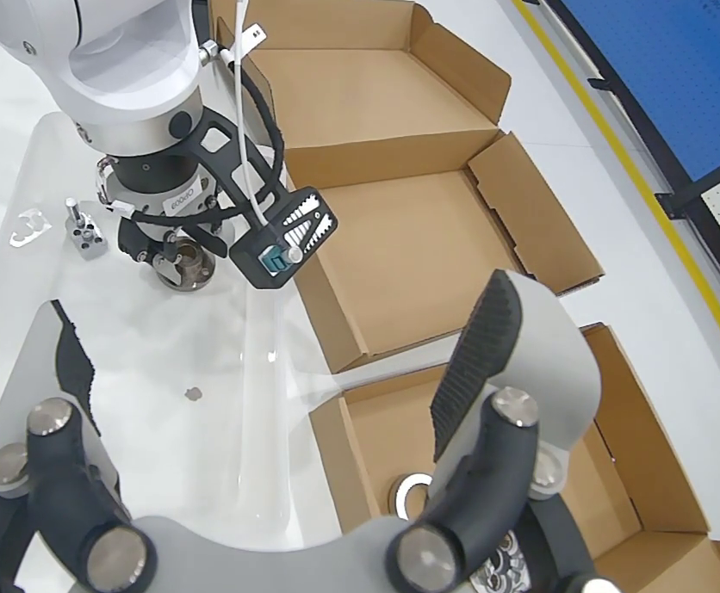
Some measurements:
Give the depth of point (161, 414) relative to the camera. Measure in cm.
31.6 centimetres
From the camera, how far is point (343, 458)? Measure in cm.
32.9 centimetres
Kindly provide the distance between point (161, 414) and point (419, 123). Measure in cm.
40.8 centimetres
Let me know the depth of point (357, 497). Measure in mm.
316 millimetres
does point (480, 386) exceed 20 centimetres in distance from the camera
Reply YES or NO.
NO
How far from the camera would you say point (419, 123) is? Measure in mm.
486 millimetres
